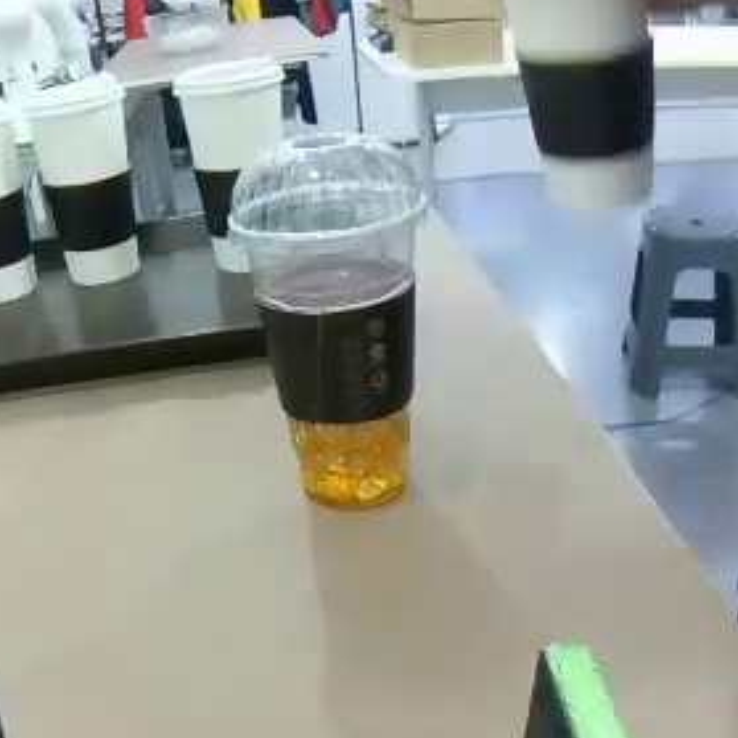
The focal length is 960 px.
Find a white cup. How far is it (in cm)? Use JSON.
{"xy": [231, 101], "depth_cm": 70.5}
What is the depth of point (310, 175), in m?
0.403
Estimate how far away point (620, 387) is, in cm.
234.0
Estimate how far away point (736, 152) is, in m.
4.501
